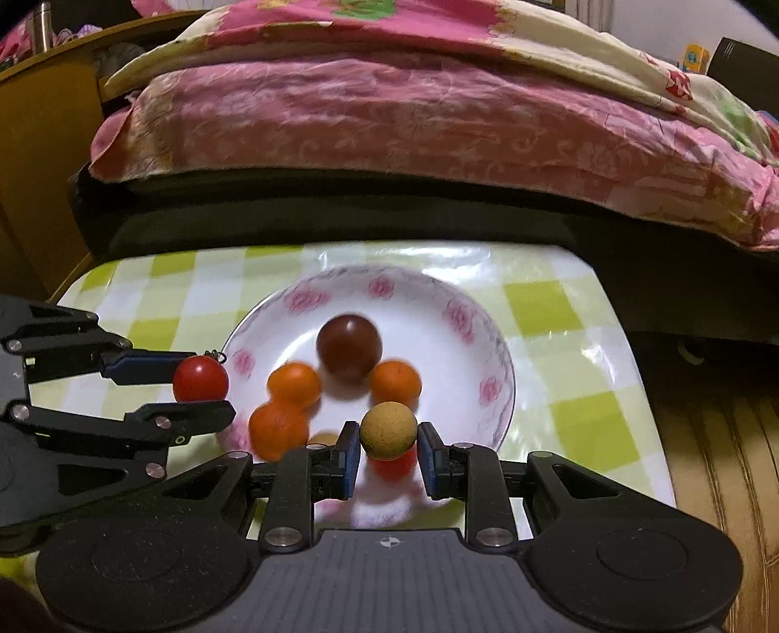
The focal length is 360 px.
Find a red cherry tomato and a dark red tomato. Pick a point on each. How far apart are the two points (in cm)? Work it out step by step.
Red cherry tomato: pixel (201, 379), depth ≈ 16.5 cm
Dark red tomato: pixel (348, 347), depth ≈ 21.4 cm
Gap across the image ≈ 7.3 cm
Depth gap = 21.4 - 16.5 = 4.9 cm
Straight-line distance = √(gap across the image² + depth gap²) = √(7.3² + 4.9²) = 8.8 cm
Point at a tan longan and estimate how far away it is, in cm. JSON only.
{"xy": [388, 430], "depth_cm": 14.0}
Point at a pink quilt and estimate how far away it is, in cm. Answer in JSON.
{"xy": [414, 121], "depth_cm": 25.7}
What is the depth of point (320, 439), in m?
0.19
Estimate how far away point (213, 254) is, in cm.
31.8
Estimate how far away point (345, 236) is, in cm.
32.9
